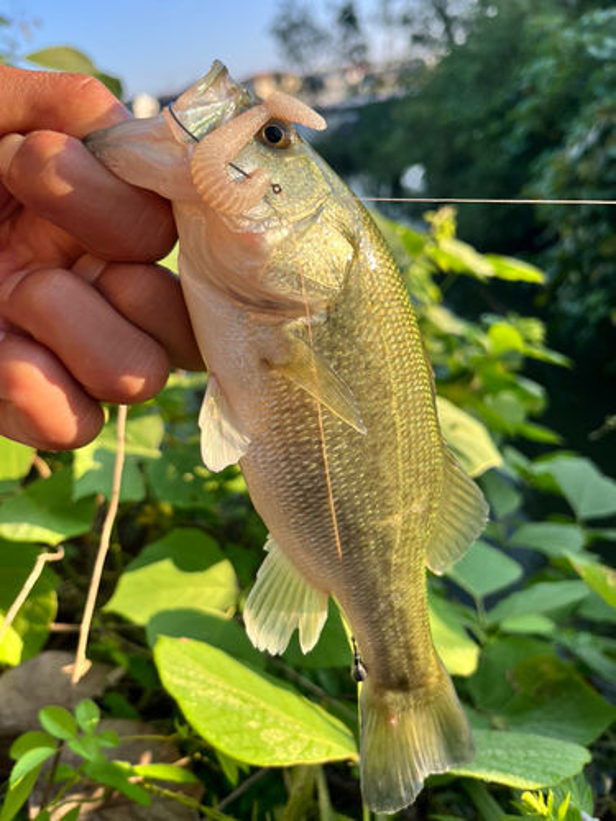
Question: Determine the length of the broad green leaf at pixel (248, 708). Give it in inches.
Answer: I'd put the broad green leaf at pixel (248, 708) at 2.7 inches.

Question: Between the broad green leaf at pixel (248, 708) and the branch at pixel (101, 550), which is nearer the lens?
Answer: the broad green leaf

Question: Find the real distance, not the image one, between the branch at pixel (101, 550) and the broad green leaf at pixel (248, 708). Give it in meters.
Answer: Best guess: 0.079 meters.

